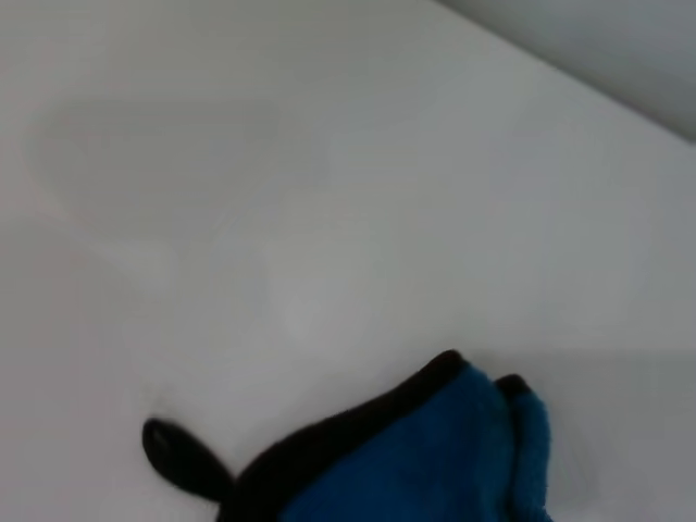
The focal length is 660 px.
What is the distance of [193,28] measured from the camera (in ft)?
0.852

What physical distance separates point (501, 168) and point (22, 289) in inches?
7.12

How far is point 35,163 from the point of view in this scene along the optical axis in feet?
0.773

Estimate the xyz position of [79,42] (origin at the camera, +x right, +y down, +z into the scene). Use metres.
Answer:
(-0.104, -0.083, 0.251)

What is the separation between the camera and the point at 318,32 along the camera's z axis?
10.61 inches

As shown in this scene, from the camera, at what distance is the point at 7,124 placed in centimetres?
23.9

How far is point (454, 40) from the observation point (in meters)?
0.280

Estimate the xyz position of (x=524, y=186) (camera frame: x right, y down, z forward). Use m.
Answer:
(0.068, -0.030, 0.264)

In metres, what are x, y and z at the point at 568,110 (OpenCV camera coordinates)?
(0.089, -0.064, 0.278)

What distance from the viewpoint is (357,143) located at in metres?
0.256

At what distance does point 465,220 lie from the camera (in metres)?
0.252

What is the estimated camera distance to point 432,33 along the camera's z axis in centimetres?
27.9

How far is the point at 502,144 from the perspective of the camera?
26.8cm

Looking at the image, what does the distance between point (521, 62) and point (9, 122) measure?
0.202m

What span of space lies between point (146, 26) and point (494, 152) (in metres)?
0.145

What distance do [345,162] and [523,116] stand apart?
80 millimetres
